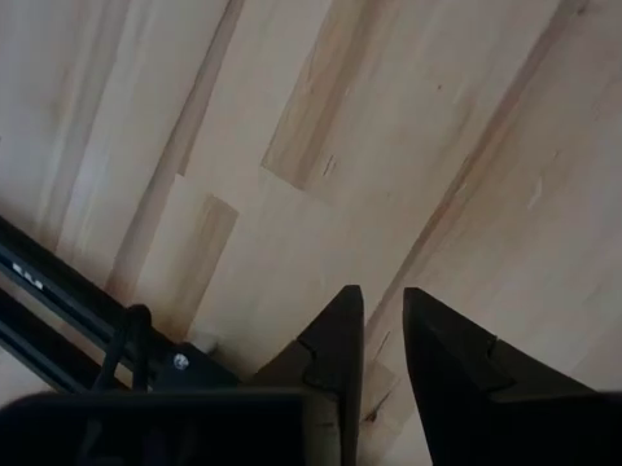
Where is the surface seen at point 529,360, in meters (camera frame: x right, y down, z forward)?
(0.035, 0.021, 0.065)

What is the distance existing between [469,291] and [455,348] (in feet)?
0.454

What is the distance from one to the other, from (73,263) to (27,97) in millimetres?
112

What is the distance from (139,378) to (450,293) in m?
0.182

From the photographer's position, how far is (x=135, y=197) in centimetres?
26.7

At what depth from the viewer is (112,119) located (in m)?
0.264

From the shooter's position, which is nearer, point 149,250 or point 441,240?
point 441,240

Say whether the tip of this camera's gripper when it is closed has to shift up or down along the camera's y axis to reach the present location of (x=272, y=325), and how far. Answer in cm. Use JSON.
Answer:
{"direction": "down", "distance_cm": 3.3}

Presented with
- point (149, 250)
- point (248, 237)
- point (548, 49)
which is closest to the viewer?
point (548, 49)

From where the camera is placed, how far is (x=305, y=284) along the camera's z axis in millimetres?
231

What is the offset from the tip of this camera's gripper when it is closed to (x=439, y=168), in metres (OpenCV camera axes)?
(0.042, -0.050, 0.085)

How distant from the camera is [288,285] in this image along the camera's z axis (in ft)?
0.771

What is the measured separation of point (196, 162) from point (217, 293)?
77mm

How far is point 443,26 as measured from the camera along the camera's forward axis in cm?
18.3

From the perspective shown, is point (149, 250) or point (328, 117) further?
point (149, 250)

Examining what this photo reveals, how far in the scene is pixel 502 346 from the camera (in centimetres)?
7.0

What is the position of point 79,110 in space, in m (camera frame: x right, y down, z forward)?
(-0.144, -0.076, 0.272)

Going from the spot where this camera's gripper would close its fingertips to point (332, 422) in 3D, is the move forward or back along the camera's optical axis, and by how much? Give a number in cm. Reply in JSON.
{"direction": "back", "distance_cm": 5.7}

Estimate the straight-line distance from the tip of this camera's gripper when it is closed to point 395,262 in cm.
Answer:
10.4

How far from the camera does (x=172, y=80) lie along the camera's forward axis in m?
0.242

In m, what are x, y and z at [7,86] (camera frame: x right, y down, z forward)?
(-0.200, -0.097, 0.292)

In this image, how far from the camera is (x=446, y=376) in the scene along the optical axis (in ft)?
0.236

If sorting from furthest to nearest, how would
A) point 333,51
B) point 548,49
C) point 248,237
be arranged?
point 248,237 → point 333,51 → point 548,49

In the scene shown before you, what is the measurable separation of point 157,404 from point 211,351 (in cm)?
24.0

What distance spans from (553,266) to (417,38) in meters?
0.121

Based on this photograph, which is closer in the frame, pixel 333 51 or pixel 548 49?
pixel 548 49

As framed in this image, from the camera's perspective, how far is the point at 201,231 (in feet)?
0.826
